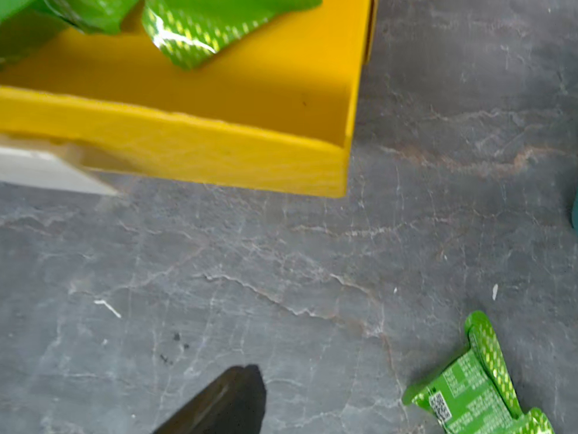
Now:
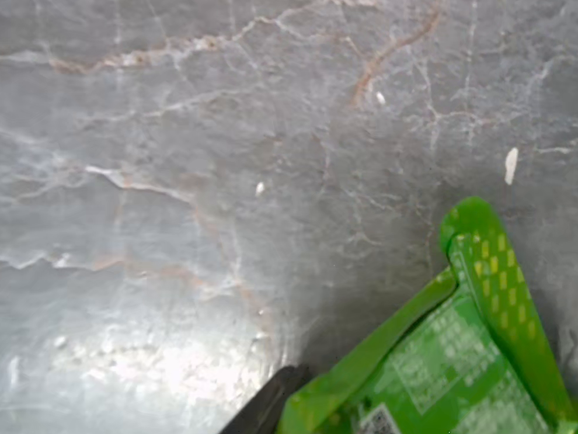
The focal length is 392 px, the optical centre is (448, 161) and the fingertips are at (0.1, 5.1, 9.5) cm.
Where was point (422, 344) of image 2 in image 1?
[455, 369]
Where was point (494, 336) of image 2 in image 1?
[485, 370]
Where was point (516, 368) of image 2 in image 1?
[495, 385]
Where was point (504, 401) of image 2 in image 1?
[488, 398]
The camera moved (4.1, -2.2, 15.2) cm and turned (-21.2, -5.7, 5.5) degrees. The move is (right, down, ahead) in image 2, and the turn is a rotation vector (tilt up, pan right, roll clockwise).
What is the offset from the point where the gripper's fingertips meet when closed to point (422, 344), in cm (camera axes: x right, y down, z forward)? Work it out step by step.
Same point in image 1: (455, 369)
Lens distortion: small, but non-square pixels can throw off triangulation
Depth ≈ 8.5 cm
Right of the camera ≈ -0.5 cm
Down from the camera ≈ 3.7 cm
Offset = (right, down, depth) − fingertips = (-0.5, 3.7, 8.5) − (0.1, 5.1, 9.5) = (-0.6, -1.4, -1.0) cm
Would the fingertips close on that exact spot? maybe
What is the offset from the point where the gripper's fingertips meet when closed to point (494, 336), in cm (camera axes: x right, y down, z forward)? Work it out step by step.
Same point in image 1: (485, 370)
Lens distortion: small, but non-square pixels can throw off triangulation
Depth ≈ 8.9 cm
Right of the camera ≈ 1.1 cm
Down from the camera ≈ 3.7 cm
Offset = (right, down, depth) − fingertips = (1.1, 3.7, 8.9) − (0.1, 5.1, 9.5) = (1.0, -1.4, -0.6) cm
Would the fingertips close on that exact spot? maybe
